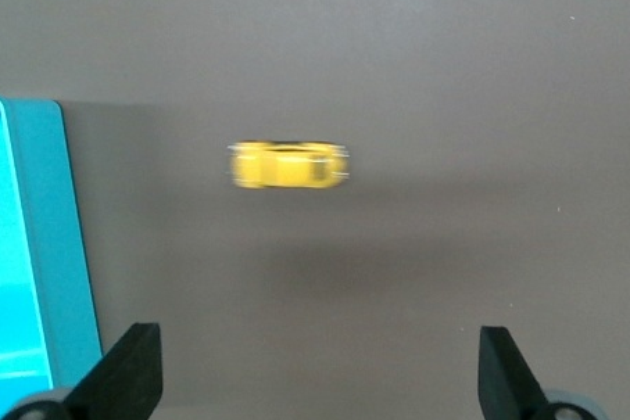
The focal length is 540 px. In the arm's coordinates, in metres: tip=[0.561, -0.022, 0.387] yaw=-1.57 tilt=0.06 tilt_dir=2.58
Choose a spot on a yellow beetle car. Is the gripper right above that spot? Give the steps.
Yellow beetle car: at (264, 164)
Going straight down, the gripper lands at: (359, 139)
Gap right in the picture ≈ -0.086 m
Gap up in the picture ≈ -0.012 m
Picture right, in the arm's axes = (cos(yaw), sin(yaw)) = (cos(-1.57), sin(-1.57)) = (0.001, -1.000)
Picture up, in the arm's axes = (-sin(yaw), cos(yaw)) = (1.000, 0.001)
Move = gap right · picture right + gap up · picture up = -0.086 · (0.001, -1.000) + (-0.012) · (1.000, 0.001) = (-0.012, 0.086) m
Goal = tip + move = (0.561, -0.022) + (-0.012, 0.086) = (0.549, 0.064) m
Length of the move = √((-0.012)² + 0.086²) = 0.087 m
Lined up (within 0.02 m)? 0.087 ≥ 0.02, so no
